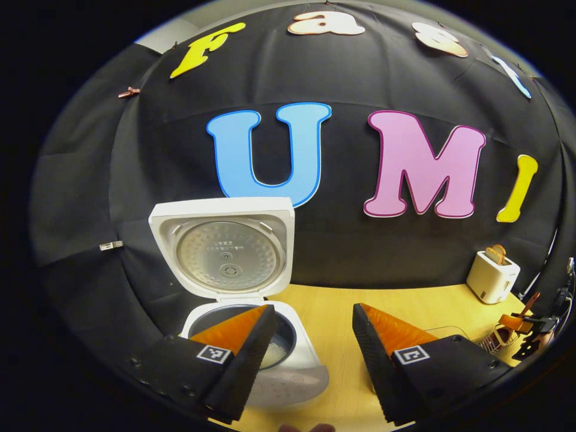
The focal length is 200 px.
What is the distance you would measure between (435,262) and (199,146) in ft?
2.802

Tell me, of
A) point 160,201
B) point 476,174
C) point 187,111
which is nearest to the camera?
point 476,174

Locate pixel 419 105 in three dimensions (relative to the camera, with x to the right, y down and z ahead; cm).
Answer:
(29.9, -30.8, 30.5)

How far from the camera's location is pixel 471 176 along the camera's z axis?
1.047ft

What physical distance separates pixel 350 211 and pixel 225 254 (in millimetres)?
322

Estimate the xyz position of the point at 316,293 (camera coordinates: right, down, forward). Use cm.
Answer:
(9.7, 32.2, 64.3)

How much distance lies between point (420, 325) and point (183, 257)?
2.090 feet

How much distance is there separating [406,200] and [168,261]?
55.2 centimetres

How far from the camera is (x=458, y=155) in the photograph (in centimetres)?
31.1

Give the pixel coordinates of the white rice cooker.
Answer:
[304,372]

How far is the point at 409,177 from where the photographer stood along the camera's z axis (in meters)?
0.384

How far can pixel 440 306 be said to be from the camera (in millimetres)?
425

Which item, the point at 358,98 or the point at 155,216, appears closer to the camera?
the point at 155,216

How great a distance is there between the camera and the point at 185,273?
1.077ft

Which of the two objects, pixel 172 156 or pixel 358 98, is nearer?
pixel 358 98

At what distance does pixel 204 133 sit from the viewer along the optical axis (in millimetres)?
476

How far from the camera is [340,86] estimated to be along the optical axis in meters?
0.348

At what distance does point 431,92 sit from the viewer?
0.912ft
